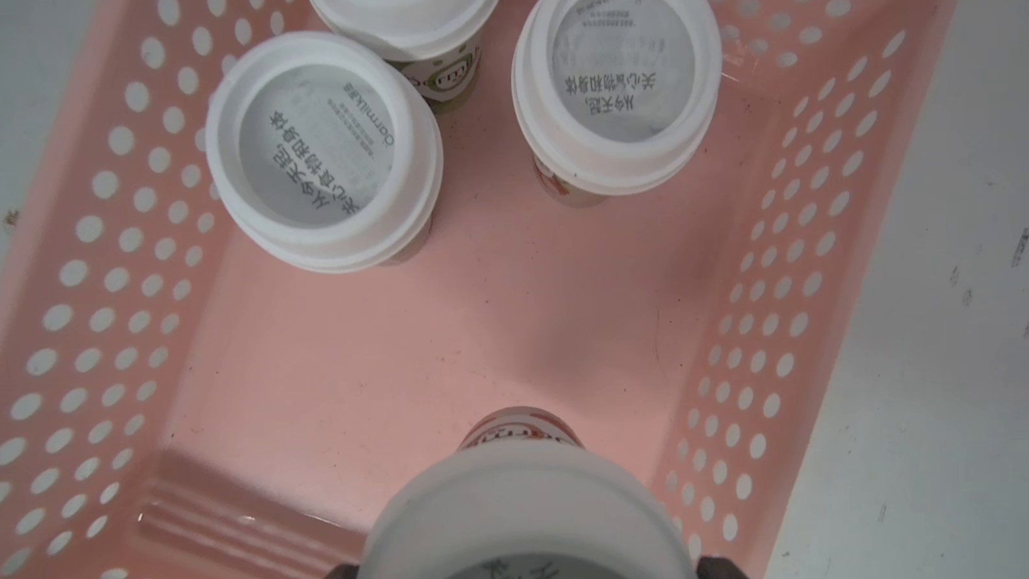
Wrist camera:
How does the salmon-pink basket at 202,404 compare with the yogurt tub at 326,159 in distance from the camera? Answer farther or closer.
Farther.
I need to know whether the yogurt tub at 326,159 is too wide for fingers that open to 0.03 meters. Is it? Yes or no?
Yes.
For the yogurt tub at 326,159 to reach the salmon-pink basket at 202,404, which vertical direction in the image does it need to move?
Down.
